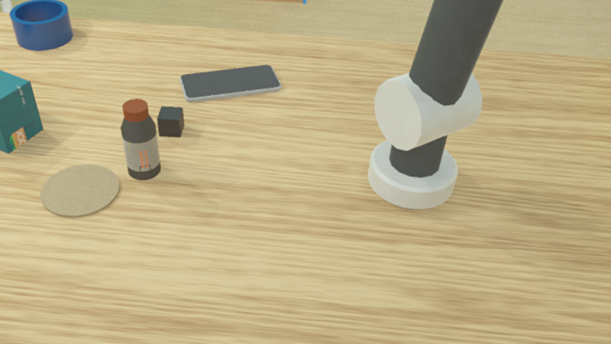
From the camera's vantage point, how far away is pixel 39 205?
0.735 m

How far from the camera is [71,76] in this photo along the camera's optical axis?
3.134ft

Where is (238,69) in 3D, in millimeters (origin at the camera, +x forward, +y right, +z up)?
(980, -106, 162)

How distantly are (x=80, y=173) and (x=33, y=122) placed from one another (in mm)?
118

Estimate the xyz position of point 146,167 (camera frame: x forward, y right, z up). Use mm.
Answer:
(769, -200, 6)

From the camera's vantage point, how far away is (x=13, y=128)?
79.7cm

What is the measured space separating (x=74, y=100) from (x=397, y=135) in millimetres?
490

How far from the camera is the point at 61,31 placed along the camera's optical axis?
1008mm

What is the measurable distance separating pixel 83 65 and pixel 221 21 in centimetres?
173.9

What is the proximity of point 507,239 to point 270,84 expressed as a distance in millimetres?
422

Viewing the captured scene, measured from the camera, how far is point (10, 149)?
2.634 feet

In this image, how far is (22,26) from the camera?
0.981 metres

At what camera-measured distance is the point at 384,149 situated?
801mm

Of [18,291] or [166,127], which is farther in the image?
[166,127]

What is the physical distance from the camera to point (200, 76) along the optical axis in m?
0.960

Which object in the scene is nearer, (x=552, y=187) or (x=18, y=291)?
(x=18, y=291)
